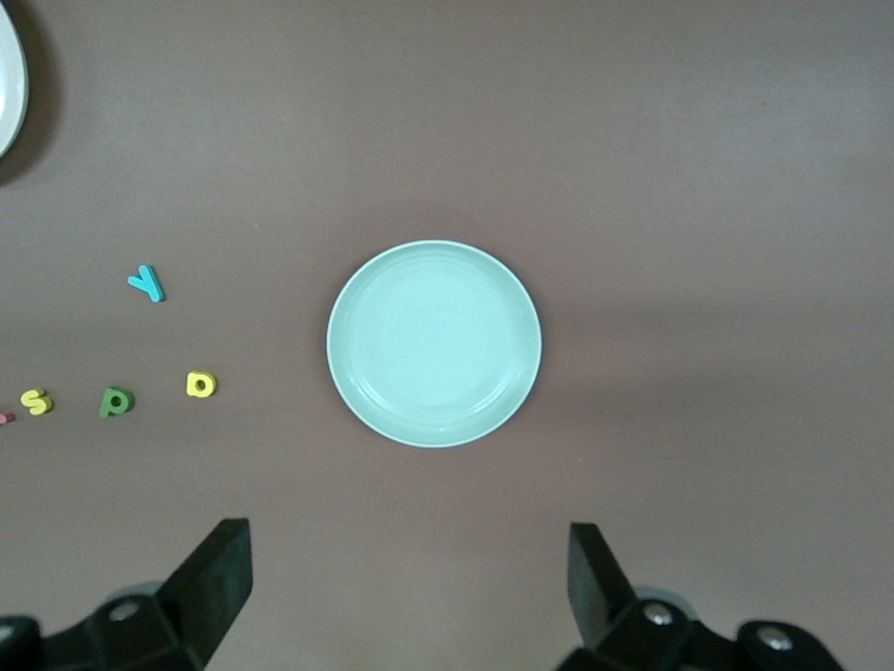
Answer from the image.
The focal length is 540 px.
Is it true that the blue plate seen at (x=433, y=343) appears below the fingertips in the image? no
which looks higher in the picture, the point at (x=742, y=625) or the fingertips the fingertips
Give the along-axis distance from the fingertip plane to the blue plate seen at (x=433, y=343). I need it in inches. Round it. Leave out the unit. 14
